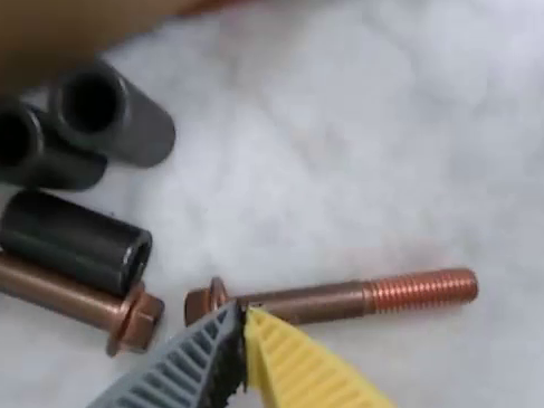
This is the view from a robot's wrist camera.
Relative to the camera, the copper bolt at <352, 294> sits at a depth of one hundred thirty-one millimetres.
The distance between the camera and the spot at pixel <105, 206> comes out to one hundred thirty-seven millimetres.
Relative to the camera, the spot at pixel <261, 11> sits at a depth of one hundred thirty-eight millimetres.
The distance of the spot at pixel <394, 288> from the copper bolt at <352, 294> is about eleven millimetres.
